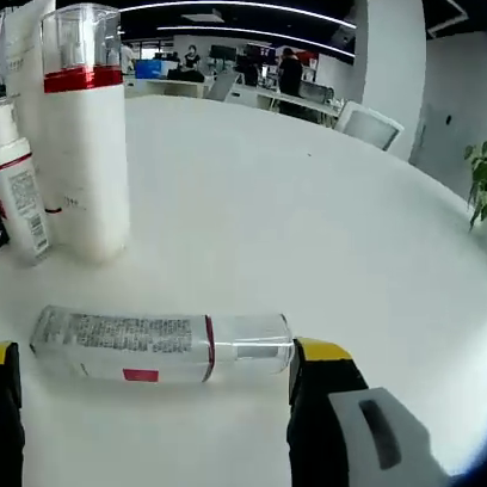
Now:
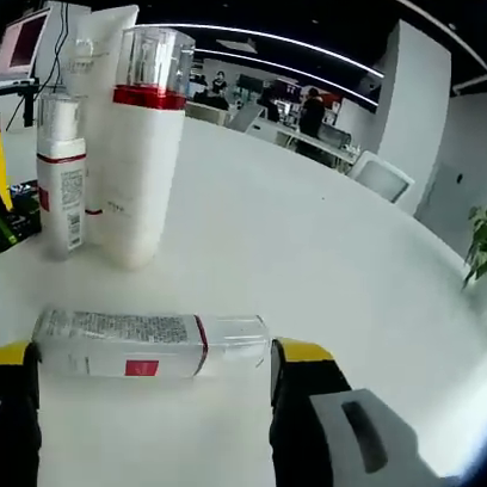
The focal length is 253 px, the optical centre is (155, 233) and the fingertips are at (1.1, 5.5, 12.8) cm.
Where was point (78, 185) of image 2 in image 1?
[29, 187]
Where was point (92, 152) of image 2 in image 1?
[37, 149]
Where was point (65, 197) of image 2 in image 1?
[18, 202]
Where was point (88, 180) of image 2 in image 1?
[40, 179]
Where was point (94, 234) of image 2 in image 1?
[60, 233]
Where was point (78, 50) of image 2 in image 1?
[8, 51]
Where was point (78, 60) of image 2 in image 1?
[10, 60]
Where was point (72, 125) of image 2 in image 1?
[10, 127]
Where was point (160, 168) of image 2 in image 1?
[106, 152]
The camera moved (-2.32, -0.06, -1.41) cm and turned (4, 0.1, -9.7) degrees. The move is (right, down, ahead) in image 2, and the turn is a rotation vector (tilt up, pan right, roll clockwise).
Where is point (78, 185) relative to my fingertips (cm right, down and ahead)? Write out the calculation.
Match in image 1: (29, 187)
Lens distortion: too large to triangulate
Depth by eye: about 16.1 cm
Right of the camera: about -5.1 cm
Down from the camera: about -3.2 cm
From the fingertips = (right, down, depth) - fingertips = (-5.1, -3.2, 16.1) - (1.1, 5.5, 12.8) = (-6.2, -8.7, 3.3) cm
Between the fingers? no
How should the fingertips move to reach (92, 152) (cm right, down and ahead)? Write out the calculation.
Match in image 1: (37, 149)
Lens distortion: too large to triangulate
Depth by eye: about 15.8 cm
Right of the camera: about -4.2 cm
Down from the camera: about -5.4 cm
From the fingertips = (right, down, depth) - fingertips = (-4.2, -5.4, 15.8) - (1.1, 5.5, 12.8) = (-5.3, -10.9, 3.0) cm
Between the fingers? no
